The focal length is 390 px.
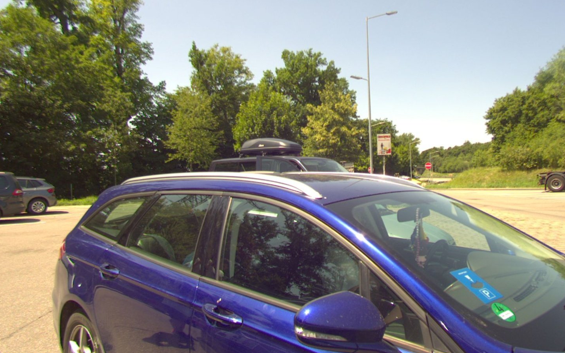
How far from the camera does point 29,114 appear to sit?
88.2 feet

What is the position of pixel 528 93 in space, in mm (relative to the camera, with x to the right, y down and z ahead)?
(30916, -10192, 46808)

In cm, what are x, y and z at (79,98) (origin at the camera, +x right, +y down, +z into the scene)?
(-1373, -517, 2760)

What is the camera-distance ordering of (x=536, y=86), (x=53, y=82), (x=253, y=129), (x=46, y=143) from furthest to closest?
(x=536, y=86)
(x=253, y=129)
(x=53, y=82)
(x=46, y=143)

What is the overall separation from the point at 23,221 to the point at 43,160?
15.9 metres

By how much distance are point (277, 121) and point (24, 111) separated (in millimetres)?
18662

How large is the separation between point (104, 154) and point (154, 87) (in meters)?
16.6

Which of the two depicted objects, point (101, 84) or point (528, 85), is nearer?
point (101, 84)

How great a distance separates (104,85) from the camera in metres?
32.5

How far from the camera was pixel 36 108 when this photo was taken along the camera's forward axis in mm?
27542

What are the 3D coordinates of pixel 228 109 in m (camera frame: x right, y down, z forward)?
(-6.28, -7.62, 46.58)

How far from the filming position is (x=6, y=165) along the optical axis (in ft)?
87.2

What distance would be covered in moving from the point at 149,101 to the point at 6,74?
1485 cm

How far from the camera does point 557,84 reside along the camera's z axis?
41.2 metres

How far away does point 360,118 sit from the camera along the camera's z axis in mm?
24088

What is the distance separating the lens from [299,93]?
248ft

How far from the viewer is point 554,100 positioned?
43817 mm

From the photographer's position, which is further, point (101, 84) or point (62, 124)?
point (101, 84)

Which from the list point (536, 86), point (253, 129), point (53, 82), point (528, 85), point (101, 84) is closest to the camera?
point (53, 82)

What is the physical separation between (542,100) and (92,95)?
49.0 meters

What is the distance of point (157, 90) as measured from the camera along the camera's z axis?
43855 millimetres

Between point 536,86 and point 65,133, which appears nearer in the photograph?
point 65,133

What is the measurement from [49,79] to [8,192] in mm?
18271
